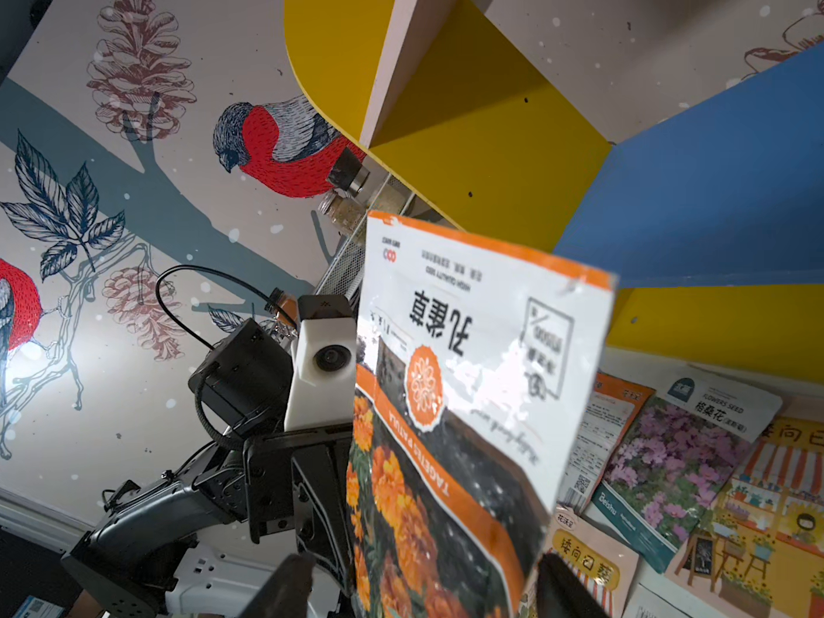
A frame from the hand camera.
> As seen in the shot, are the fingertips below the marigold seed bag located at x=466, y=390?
yes
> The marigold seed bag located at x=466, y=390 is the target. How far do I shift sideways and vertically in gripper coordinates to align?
11 millimeters to the right / 38 millimeters up
